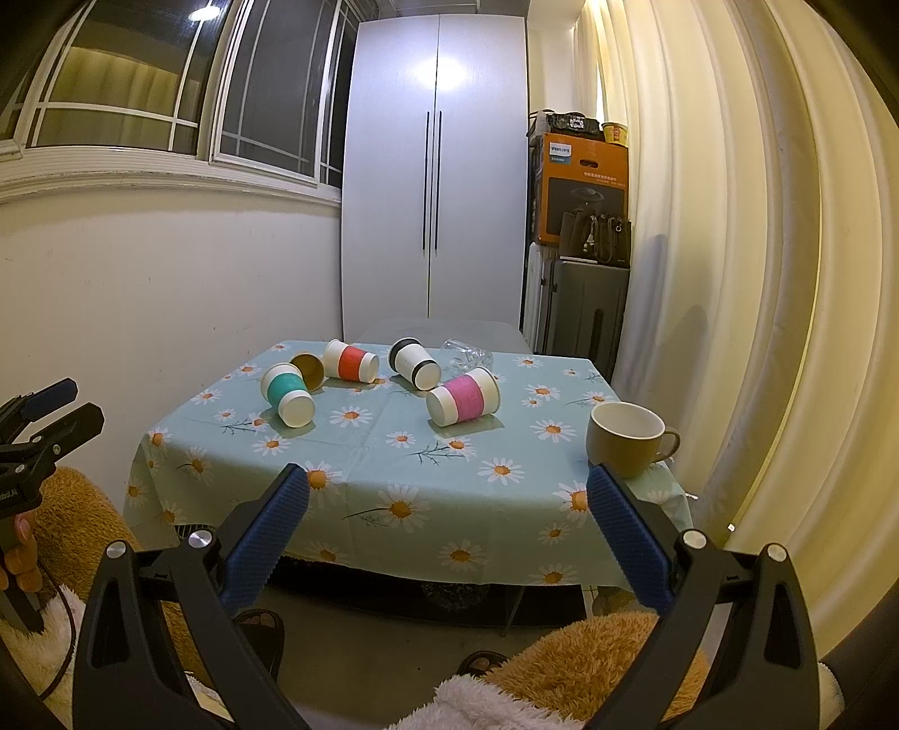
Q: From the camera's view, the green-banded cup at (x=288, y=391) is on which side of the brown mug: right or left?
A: left
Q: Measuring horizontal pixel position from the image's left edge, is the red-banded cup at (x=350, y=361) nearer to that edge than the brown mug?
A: yes
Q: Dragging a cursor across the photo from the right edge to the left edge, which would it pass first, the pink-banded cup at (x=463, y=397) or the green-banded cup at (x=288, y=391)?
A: the pink-banded cup
